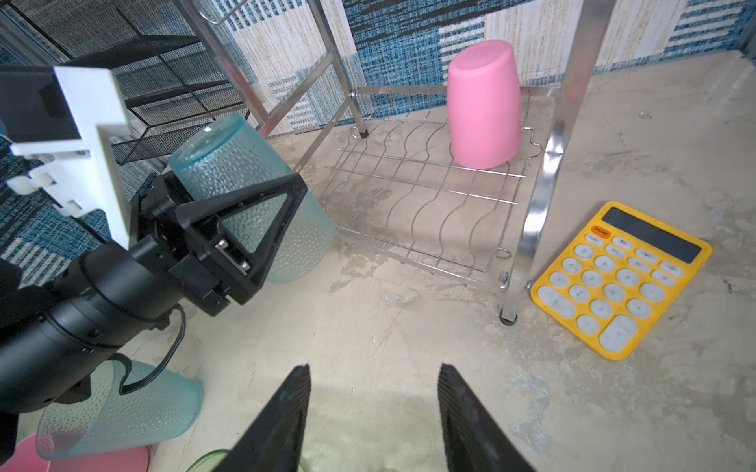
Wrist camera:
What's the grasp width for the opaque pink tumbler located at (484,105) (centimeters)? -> 7.2
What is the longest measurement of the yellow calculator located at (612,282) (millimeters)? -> 140
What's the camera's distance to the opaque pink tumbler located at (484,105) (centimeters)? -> 26.1
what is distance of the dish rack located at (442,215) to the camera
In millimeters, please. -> 366
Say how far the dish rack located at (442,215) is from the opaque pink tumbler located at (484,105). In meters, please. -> 0.142
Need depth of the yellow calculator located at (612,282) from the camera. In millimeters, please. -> 254
